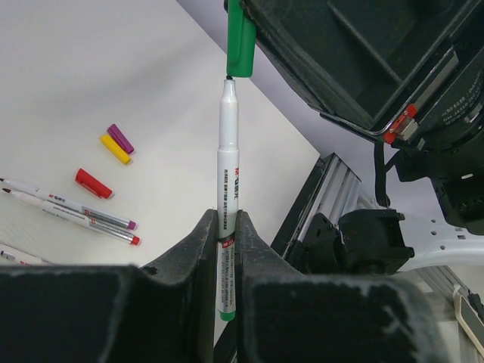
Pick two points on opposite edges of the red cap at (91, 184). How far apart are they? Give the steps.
Actual size ≈ 4.1 cm
Endpoints: (76, 173), (108, 196)
Size in the image = sqrt((108 - 76)^2 + (196 - 173)^2) = 39 px
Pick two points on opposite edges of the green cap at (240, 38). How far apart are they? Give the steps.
Actual size ≈ 1.1 cm
Endpoints: (228, 38), (255, 38)
Size in the image = 255 - 228 = 27 px
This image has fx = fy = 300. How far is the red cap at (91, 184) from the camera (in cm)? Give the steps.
Depth = focal length * actual size / size in the image = 300 * 4.1 / 39 = 31.5 cm
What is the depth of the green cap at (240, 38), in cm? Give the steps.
Depth = focal length * actual size / size in the image = 300 * 1.1 / 27 = 12.2 cm
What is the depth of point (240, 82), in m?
0.59
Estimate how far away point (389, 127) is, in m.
0.13
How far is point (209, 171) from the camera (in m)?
0.43
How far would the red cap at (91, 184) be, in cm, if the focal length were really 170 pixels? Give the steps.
Depth = focal length * actual size / size in the image = 170 * 4.1 / 39 = 17.9 cm
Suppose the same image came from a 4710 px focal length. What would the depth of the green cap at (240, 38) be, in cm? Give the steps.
Depth = focal length * actual size / size in the image = 4710 * 1.1 / 27 = 191.9 cm
